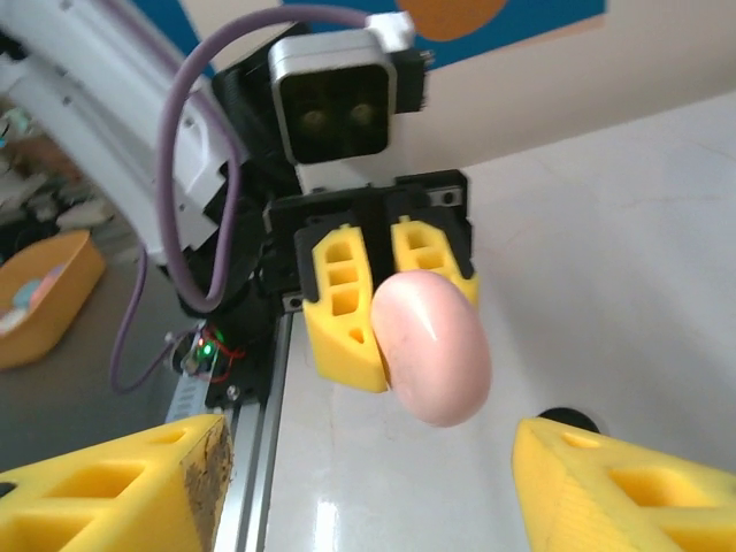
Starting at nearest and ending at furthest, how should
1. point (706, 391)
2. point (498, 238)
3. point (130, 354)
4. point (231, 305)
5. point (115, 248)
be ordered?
point (706, 391)
point (231, 305)
point (498, 238)
point (130, 354)
point (115, 248)

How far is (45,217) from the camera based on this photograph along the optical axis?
3.725 ft

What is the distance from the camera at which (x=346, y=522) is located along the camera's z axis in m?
0.34

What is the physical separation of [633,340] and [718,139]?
339mm

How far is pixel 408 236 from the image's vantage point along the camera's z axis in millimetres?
178

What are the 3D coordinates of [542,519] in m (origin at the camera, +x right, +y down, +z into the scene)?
(0.031, 0.043, 0.080)

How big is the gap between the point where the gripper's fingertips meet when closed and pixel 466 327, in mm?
42

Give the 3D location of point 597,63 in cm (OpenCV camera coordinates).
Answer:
(33.3, -30.5, 64.3)

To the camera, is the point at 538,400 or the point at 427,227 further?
the point at 538,400

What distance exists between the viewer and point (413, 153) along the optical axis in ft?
2.38

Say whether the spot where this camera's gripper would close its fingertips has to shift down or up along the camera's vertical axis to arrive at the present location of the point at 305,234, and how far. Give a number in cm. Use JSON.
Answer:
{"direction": "up", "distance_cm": 5.0}

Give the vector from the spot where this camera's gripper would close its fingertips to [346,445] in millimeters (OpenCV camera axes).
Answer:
(-18, 114, 298)

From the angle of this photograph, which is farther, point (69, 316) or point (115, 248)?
point (115, 248)

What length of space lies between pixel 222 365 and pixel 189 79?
378 millimetres

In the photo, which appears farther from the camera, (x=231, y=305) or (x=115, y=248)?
(x=115, y=248)

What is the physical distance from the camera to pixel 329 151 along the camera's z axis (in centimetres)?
17.7

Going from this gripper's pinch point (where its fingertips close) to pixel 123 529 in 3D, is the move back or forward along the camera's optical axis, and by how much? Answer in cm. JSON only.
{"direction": "back", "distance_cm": 3.8}

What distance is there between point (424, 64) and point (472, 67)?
54.0 cm

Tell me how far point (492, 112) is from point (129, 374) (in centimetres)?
62.4

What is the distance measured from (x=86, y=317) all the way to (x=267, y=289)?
0.60 metres

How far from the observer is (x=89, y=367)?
22.97 inches

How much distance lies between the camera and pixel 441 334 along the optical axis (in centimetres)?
11.9

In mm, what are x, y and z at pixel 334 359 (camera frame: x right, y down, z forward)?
(-11, 28, 153)

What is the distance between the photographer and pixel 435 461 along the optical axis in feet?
1.18

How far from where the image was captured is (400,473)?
0.36 metres

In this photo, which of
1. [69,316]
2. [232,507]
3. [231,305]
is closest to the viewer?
[232,507]

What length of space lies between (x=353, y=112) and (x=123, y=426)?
473 mm
